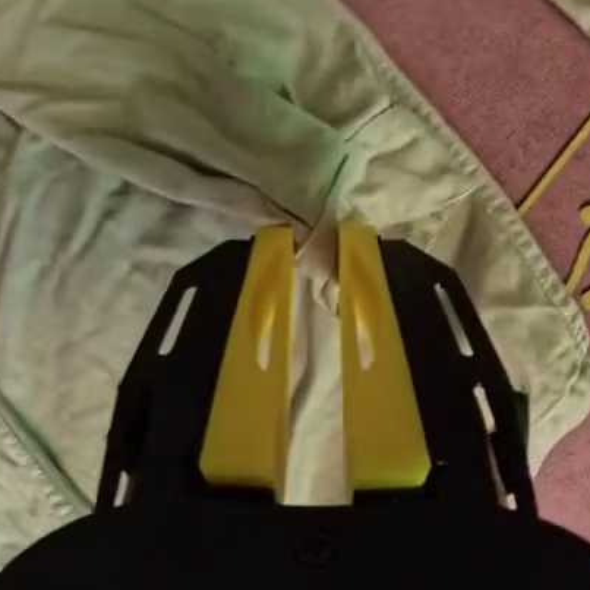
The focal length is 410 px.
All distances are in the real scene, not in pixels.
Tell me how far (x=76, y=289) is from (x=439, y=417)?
19.1 centimetres

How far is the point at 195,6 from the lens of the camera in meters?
0.17

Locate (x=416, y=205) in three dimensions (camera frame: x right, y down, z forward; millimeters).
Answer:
(57, -41, 184)

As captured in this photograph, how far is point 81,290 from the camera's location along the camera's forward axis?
0.20 metres

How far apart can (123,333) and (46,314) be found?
0.05 metres

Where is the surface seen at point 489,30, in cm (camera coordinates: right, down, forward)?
(11.1, -14.7, 18.5)

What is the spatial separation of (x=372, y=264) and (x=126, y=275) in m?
0.14

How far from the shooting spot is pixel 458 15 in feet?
0.61

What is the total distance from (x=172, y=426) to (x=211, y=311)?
0.094ft

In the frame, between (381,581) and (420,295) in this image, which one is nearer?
(381,581)

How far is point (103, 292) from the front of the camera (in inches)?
7.82

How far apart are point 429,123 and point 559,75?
0.10 metres

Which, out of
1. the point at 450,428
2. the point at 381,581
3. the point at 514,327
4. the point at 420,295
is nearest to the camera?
the point at 381,581

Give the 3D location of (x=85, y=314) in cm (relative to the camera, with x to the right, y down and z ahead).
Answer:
(-10.8, 1.2, 20.0)

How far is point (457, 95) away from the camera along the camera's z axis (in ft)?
0.62

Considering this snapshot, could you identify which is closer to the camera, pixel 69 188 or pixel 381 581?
pixel 381 581

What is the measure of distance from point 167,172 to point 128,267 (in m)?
0.05

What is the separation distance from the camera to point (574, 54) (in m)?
0.18

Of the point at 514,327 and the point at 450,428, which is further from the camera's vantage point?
the point at 514,327

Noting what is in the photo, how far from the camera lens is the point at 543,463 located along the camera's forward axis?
206 mm

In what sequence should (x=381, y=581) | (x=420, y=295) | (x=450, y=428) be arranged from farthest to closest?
(x=420, y=295) → (x=450, y=428) → (x=381, y=581)

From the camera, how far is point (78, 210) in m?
0.19

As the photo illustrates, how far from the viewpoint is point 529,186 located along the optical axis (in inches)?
7.60
